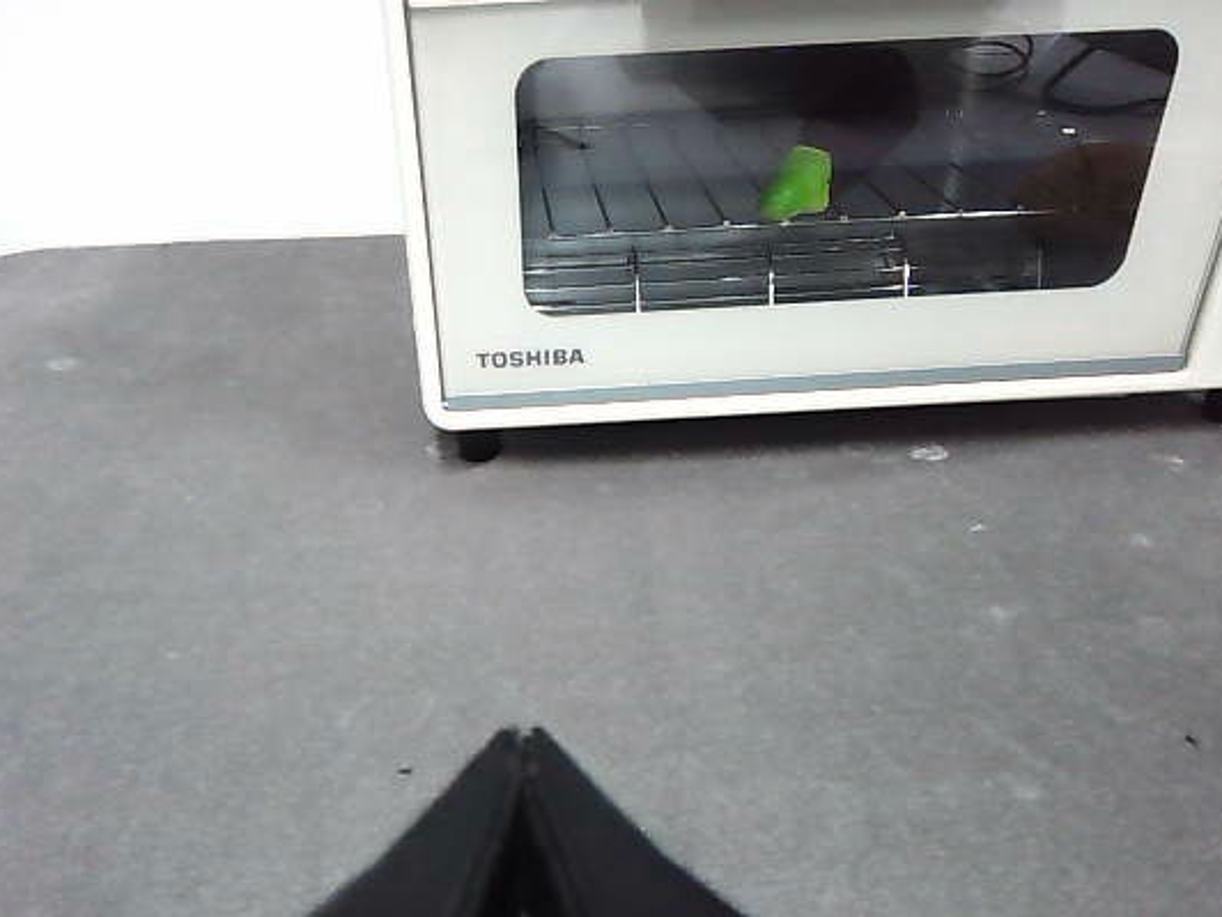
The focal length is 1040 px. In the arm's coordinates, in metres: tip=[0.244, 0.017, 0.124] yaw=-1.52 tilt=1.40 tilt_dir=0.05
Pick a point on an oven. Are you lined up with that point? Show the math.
Oven: pixel (802, 207)
Where the gripper would land, going straight down: below the image
Offset right in the image ≈ 0.101 m
Offset up in the image ≈ 0.297 m
Image right, in the arm's axes = (cos(yaw), sin(yaw)) = (cos(-1.52), sin(-1.52)) = (0.051, -0.999)
Image up, in the arm's axes = (-sin(yaw), cos(yaw)) = (0.999, 0.051)
Move = offset right × image right + offset up × image up = 0.101 × (0.051, -0.999) + 0.297 × (0.999, 0.051) = (0.302, -0.086) m
Goal = tip + move = (0.244, 0.017) + (0.302, -0.086) = (0.546, -0.069) m
Distance to move = √(0.302² + (-0.086)²) = 0.314 m
Lined up (within 0.02 m)? 0.314 ≥ 0.02, so no
